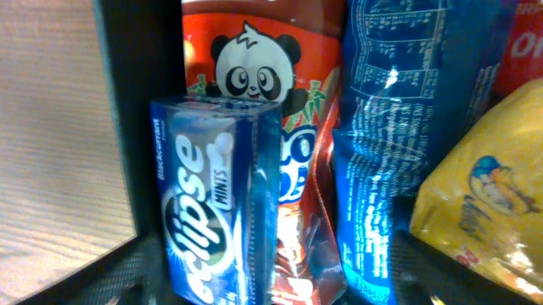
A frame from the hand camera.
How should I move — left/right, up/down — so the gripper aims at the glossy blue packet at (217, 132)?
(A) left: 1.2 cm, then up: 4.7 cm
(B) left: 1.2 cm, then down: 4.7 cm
(A) left: 1.2 cm, then up: 4.7 cm
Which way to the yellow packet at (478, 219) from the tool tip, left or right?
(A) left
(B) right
(B) right
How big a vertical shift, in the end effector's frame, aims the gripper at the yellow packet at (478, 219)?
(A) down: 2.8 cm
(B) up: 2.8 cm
(B) up: 2.8 cm
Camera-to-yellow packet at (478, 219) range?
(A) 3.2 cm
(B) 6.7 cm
(B) 6.7 cm
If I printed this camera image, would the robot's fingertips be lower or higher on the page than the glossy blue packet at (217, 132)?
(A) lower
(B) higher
(A) lower
